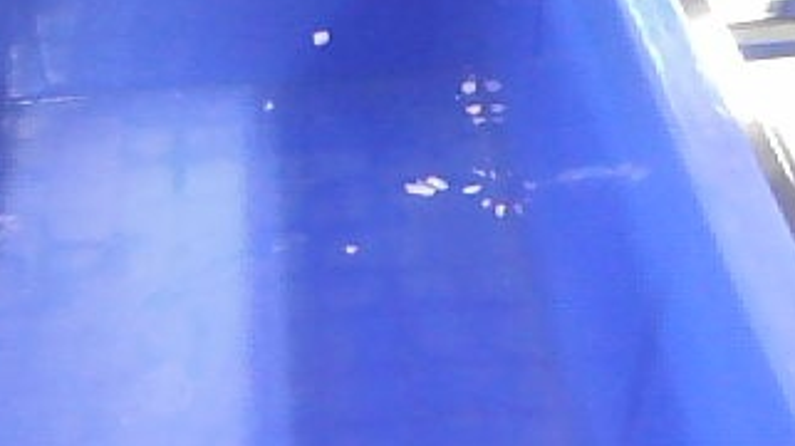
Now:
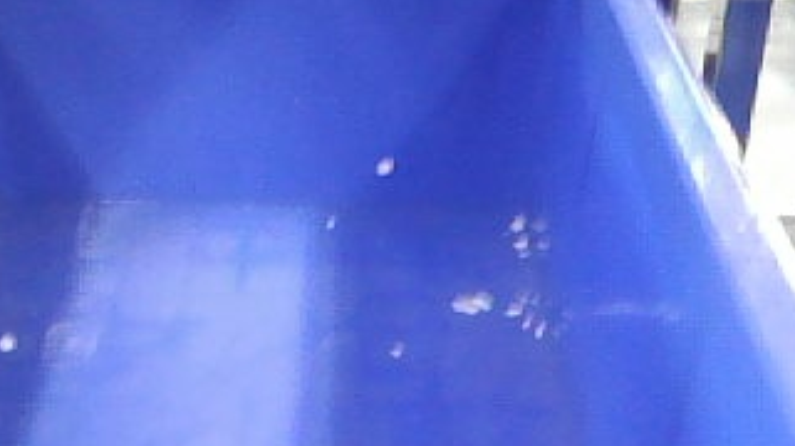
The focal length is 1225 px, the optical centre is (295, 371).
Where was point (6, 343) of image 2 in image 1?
out of view
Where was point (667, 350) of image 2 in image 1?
[638, 259]
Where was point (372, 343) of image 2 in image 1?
[325, 240]
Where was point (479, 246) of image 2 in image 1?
[430, 116]
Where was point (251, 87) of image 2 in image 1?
out of view
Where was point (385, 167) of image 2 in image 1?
[321, 37]
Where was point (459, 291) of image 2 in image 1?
[412, 171]
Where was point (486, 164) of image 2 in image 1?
[430, 24]
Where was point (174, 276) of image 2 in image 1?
[107, 185]
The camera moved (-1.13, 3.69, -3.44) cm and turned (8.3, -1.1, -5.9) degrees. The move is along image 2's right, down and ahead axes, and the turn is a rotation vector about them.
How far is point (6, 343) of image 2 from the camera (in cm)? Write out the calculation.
Same point in image 1: out of view, so can't triangulate
Estimated depth ≈ 58.8 cm
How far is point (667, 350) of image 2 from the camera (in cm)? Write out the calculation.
Same point in image 1: (638, 259)
Lens distortion: small
Without the rotation = (638, 259) rotated by (-8.3, 1.1, 5.9) degrees = (664, 474)
Disparity in y = 474 - 350 = 124 px
Pixels from centre = 474 - 371 = 103 px
Depth = (focal length · move down - pixels from centre · move ahead) / disparity = (1225 · 3.69 - 103 · (-3.44)) / 124 = (4520.25 - (-354.32)) / 124 = 4874.57 / 124 = 39.3 cm
